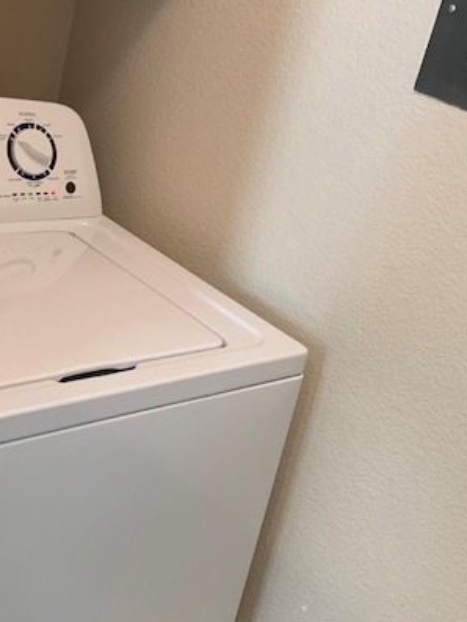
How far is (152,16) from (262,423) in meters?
0.69

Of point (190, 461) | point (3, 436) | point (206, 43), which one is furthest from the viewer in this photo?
point (206, 43)

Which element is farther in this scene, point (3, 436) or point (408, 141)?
point (408, 141)

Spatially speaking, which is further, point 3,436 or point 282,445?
point 282,445

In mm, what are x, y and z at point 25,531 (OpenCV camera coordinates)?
(-216, 229, 1035)

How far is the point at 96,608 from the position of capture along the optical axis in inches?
46.6

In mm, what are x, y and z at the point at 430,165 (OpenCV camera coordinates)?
(240, -178, 1187)

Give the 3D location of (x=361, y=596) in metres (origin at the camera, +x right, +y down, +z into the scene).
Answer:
(0.17, 0.38, 1.36)

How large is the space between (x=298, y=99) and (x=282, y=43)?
0.08 m

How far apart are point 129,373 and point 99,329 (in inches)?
3.8

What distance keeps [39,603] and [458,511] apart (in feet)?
1.67

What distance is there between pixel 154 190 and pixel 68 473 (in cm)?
64

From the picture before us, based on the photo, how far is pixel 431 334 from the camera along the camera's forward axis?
122 cm

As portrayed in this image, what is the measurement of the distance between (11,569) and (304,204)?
0.61 meters

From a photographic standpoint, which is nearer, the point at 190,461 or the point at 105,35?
the point at 190,461

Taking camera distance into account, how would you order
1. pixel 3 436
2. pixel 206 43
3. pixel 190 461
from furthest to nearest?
pixel 206 43, pixel 190 461, pixel 3 436

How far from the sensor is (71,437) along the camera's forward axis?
102cm

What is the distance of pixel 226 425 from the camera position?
1.20m

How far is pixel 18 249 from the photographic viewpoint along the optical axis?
4.36 feet

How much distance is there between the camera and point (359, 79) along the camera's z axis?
125cm

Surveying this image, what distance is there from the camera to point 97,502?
3.58 ft

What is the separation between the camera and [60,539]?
1075 mm

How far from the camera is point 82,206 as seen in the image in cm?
148
